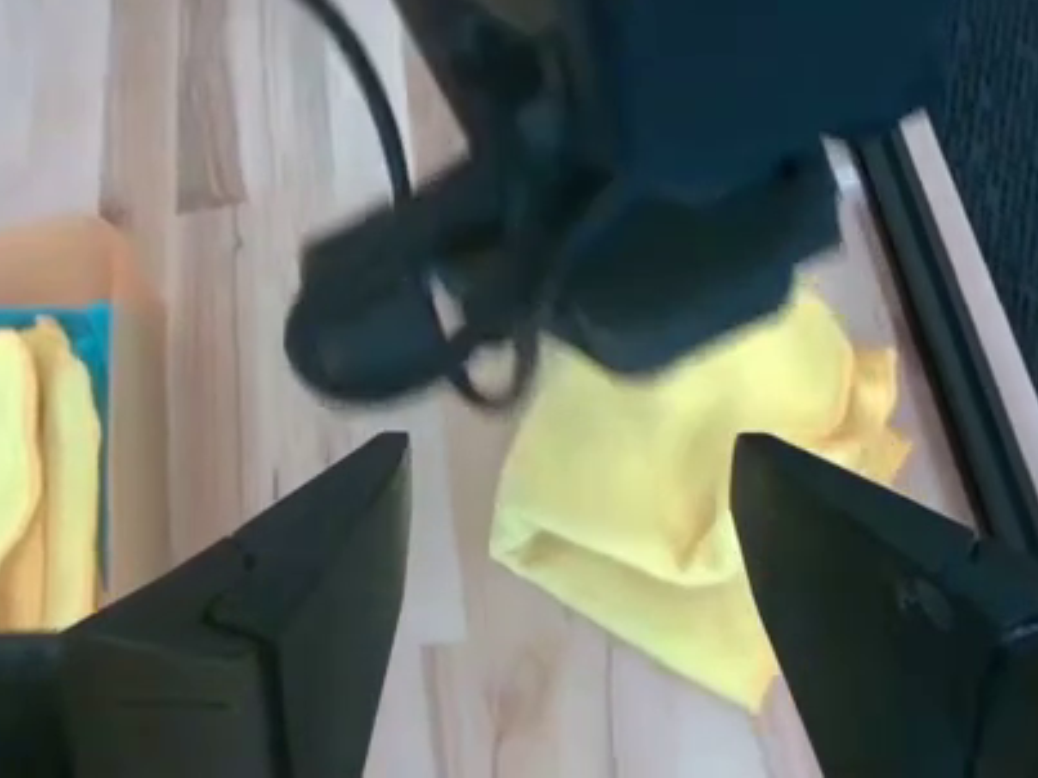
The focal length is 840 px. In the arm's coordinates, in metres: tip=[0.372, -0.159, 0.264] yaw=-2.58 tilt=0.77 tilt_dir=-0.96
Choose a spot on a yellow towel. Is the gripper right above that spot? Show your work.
Yellow towel: at (611, 531)
Where the gripper would land: (548, 613)
Error right in the picture ≈ 0.027 m
Error up in the picture ≈ 0.030 m
Picture right, in the arm's axes = (cos(yaw), sin(yaw)) = (cos(-2.58), sin(-2.58)) = (-0.846, -0.533)
Picture up, in the arm's axes = (-sin(yaw), cos(yaw)) = (0.533, -0.846)
Move = error right × picture right + error up × picture up = 0.027 × (-0.846, -0.533) + 0.030 × (0.533, -0.846) = (-0.007, -0.040) m
Target = tip + move = (0.372, -0.159) + (-0.007, -0.040) = (0.365, -0.199) m
Length of the move = √((-0.007)² + (-0.040)²) = 0.041 m
Lined up (within 0.02 m)? 0.041 ≥ 0.02, so no
